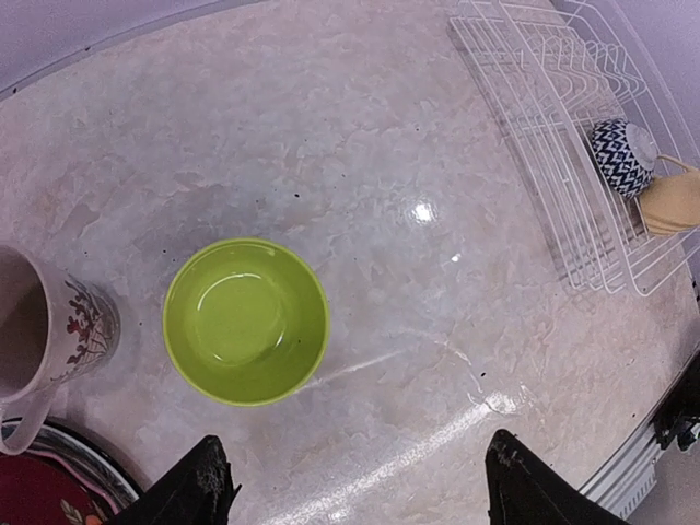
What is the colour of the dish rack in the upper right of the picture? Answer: White.
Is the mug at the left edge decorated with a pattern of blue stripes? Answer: No, it has a reddish plant-like design.
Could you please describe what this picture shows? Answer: The picture shows a green bowl on a glossy marbled surface, with a decorated mug to its left, a wire rack holding a patterned cup and a tan item at the upper right, and two dark gripper fingers at the bottom.
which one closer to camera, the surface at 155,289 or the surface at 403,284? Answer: the surface at 155,289
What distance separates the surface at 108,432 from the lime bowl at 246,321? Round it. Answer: 17 cm
